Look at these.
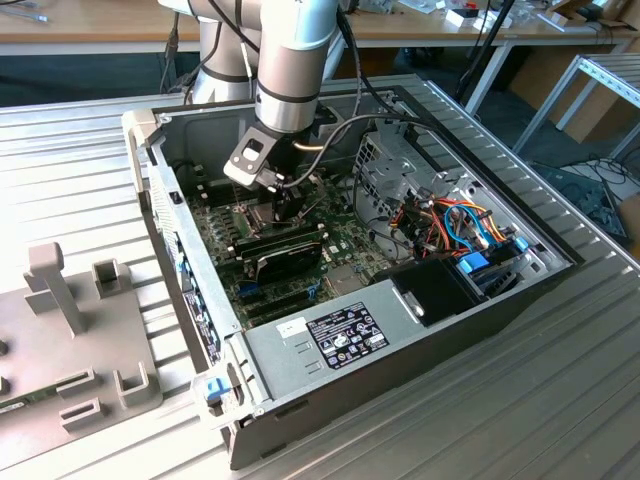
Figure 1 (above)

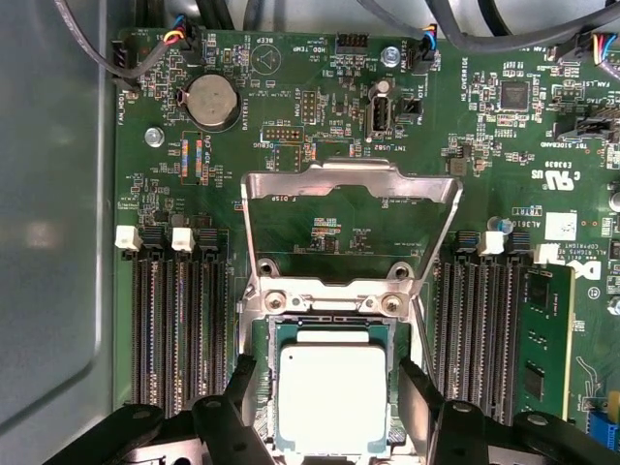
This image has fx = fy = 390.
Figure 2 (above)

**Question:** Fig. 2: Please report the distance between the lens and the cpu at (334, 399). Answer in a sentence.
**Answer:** Looking through the camera, the cpu at (334, 399) is about 153 millimeters away.

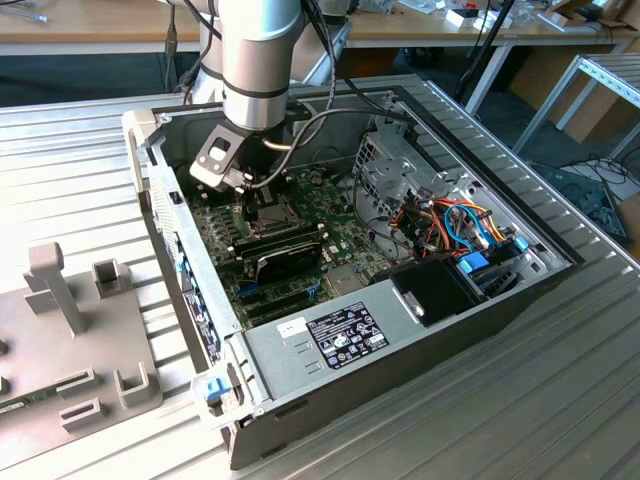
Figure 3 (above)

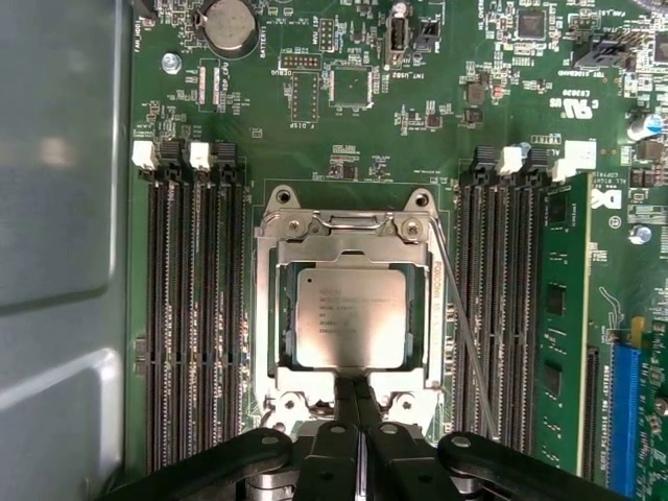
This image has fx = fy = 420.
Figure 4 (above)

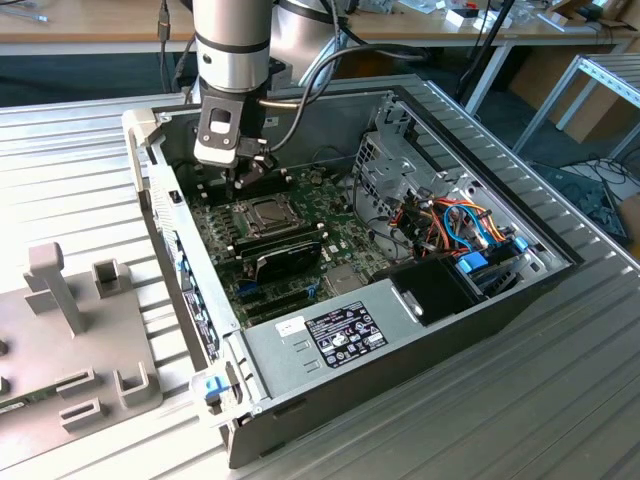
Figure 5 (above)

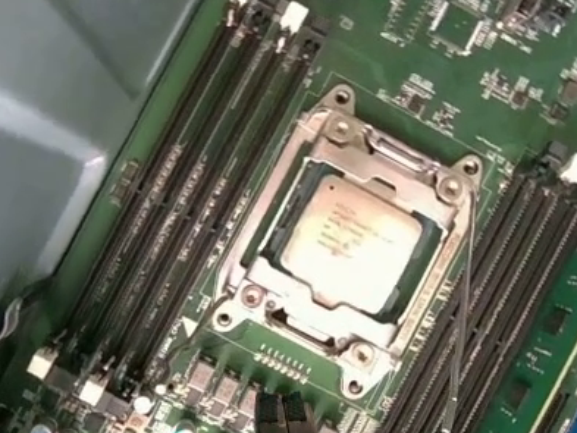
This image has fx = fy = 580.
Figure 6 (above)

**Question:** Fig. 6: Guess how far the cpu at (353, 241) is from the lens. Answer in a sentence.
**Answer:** The cpu at (353, 241) has a depth from the camera of 215 millimeters.

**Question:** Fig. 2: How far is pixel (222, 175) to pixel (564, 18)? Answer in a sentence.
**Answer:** The distance separating pixel (222, 175) and pixel (564, 18) is roughly 167 millimeters.

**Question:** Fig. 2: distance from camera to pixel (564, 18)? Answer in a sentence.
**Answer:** The picture puts pixel (564, 18) at a depth of 170 millimeters.

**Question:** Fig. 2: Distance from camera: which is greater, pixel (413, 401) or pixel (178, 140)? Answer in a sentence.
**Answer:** Between pixel (413, 401) and pixel (178, 140), the object deeper in the scene is pixel (178, 140).

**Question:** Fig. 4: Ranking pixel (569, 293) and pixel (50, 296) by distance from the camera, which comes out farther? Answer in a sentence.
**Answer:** In terms of distance to the camera, between pixel (569, 293) and pixel (50, 296) the larger belongs to pixel (569, 293).

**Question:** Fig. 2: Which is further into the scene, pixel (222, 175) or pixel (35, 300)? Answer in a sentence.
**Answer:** In terms of distance to the camera, between pixel (222, 175) and pixel (35, 300) the larger belongs to pixel (222, 175).

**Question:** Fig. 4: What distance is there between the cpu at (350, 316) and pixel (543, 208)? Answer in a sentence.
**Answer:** As the crow flies, the cpu at (350, 316) to pixel (543, 208) is 89 millimeters.

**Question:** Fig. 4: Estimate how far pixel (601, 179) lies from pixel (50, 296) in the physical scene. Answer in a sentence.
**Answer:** The vector from pixel (50, 296) to pixel (601, 179) has a length of 210 millimeters.

